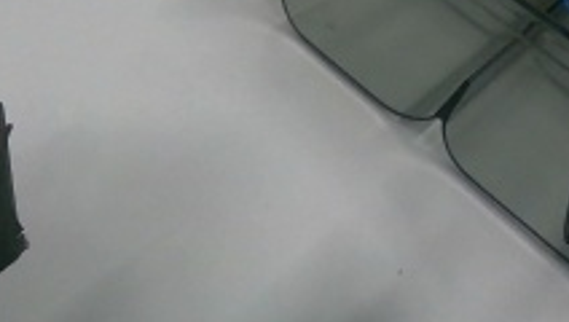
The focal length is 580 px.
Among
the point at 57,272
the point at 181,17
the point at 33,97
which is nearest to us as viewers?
the point at 57,272

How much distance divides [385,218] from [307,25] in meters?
0.061

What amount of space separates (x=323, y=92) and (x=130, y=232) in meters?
0.068

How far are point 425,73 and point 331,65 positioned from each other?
1.22 inches

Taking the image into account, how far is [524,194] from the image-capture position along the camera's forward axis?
15.2cm

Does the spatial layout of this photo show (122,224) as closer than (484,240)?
Yes

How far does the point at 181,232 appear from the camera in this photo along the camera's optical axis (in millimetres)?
129

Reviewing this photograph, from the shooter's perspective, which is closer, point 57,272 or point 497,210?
point 57,272

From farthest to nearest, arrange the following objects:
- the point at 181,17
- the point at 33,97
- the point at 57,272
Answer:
the point at 181,17
the point at 33,97
the point at 57,272

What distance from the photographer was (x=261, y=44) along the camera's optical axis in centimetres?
16.9

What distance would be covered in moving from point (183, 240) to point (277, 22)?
0.079 meters

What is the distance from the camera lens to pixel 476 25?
0.134m

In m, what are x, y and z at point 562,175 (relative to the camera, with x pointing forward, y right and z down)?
(0.145, 0.066, 0.003)

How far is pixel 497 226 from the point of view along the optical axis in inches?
6.07

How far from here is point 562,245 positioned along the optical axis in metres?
0.152

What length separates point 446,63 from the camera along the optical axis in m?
0.144

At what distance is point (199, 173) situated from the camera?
5.46 inches

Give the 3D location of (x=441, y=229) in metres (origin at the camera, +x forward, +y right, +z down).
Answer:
(0.149, 0.038, 0.017)

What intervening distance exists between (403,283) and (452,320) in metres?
0.013

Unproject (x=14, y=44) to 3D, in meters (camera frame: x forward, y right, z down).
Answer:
(0.145, -0.071, -0.031)

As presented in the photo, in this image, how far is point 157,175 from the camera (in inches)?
5.32

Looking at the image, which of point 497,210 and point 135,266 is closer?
point 135,266

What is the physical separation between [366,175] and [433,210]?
0.019 m
